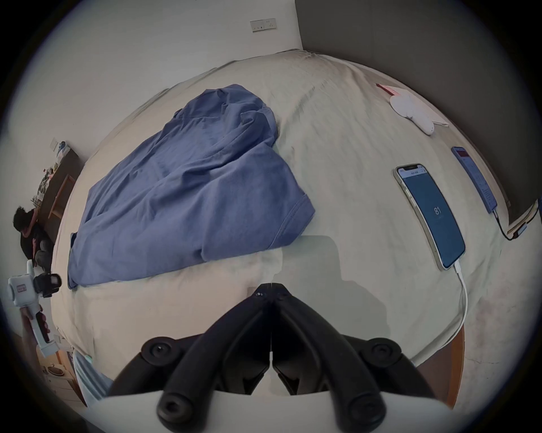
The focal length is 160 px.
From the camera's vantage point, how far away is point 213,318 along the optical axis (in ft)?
0.42

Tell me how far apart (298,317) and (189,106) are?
388 mm

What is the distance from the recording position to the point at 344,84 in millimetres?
311

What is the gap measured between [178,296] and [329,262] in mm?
161

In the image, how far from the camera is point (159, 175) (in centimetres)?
22.7

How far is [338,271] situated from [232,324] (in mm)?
106

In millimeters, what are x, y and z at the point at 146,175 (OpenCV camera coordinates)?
(-240, -80, 242)

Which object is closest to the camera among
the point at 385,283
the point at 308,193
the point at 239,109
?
the point at 385,283

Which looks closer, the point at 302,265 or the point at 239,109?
the point at 302,265

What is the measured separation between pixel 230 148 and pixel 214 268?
15.0 centimetres

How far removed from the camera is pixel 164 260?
0.495 feet

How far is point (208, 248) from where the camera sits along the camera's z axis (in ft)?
0.46

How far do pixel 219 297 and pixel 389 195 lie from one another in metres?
0.22

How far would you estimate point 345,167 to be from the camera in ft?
0.60

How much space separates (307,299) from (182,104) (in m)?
0.65

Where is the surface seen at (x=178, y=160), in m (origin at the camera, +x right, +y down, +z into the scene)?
(-0.157, -0.096, 0.233)

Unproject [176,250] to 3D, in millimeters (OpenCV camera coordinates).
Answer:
(-100, 35, 148)

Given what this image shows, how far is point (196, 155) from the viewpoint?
8.76 inches

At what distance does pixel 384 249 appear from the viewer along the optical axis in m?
0.13

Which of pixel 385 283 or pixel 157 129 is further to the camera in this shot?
pixel 157 129

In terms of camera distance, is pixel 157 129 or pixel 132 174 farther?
pixel 157 129

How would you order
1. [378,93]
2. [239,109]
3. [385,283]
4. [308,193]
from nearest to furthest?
1. [385,283]
2. [308,193]
3. [239,109]
4. [378,93]

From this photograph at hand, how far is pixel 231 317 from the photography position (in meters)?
0.07
